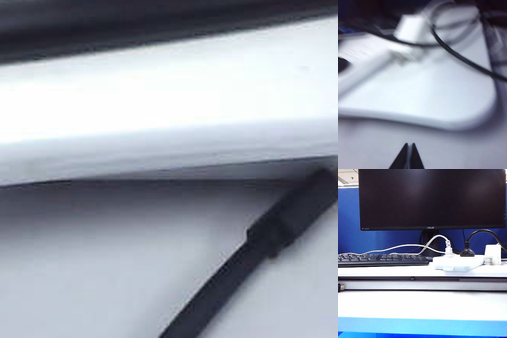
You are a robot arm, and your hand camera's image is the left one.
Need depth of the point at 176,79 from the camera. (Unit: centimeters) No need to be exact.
It's roughly 20cm from the lens.

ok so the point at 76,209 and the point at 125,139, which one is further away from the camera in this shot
The point at 76,209 sits farther back.

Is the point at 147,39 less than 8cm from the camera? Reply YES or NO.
NO.

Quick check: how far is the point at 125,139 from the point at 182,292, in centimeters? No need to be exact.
roughly 6cm

